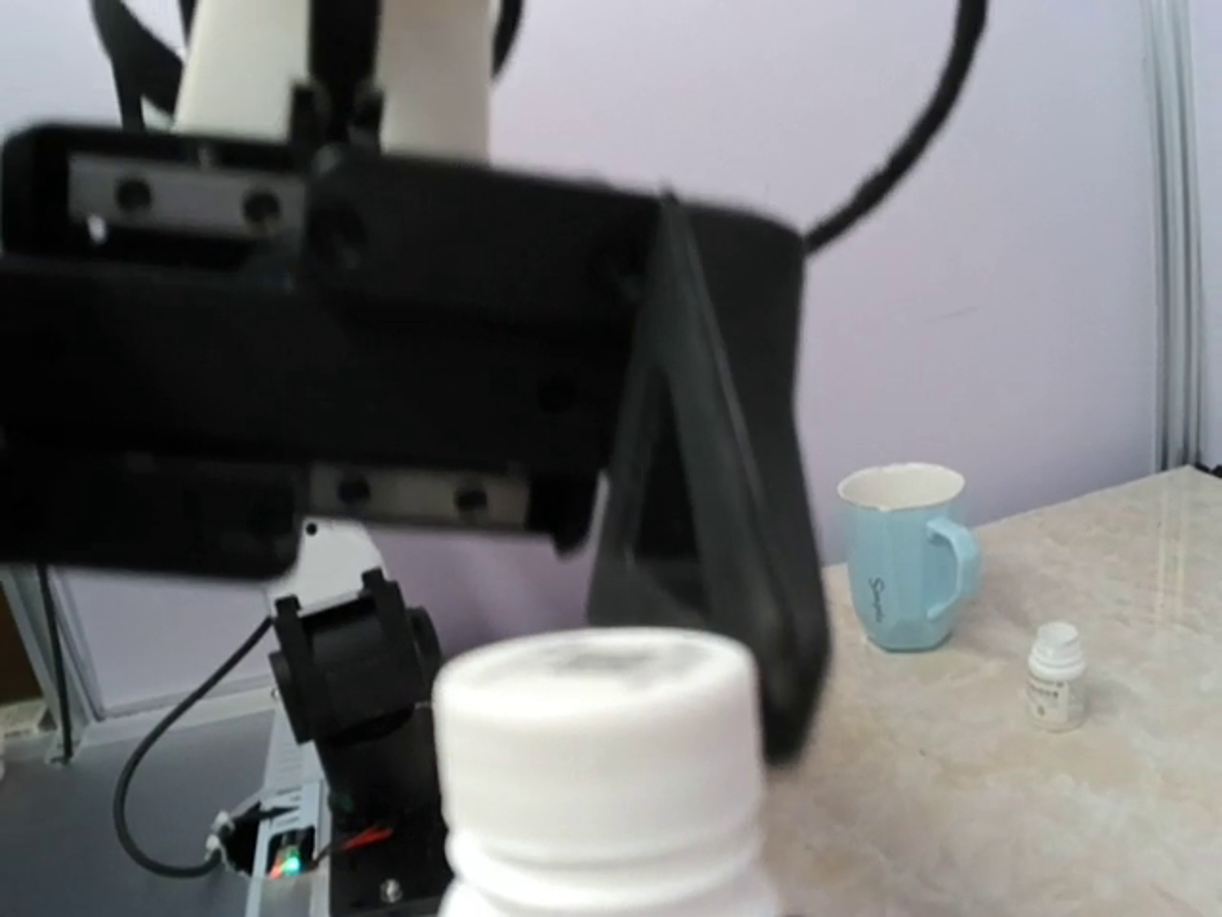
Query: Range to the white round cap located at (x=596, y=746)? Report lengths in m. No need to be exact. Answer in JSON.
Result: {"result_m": 0.06}
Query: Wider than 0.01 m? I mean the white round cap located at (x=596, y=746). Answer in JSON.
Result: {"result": true}
